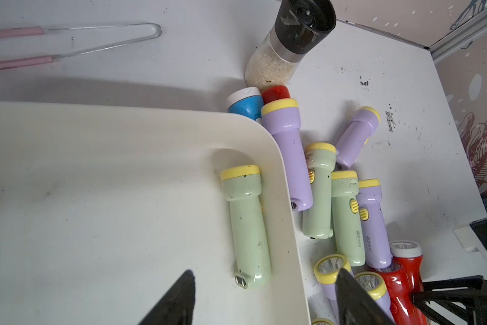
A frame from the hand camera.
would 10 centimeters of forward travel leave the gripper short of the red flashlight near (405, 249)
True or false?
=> true
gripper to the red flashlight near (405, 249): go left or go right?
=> right
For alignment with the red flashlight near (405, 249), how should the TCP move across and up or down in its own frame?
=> 21.1 centimeters right, 15.8 centimeters down
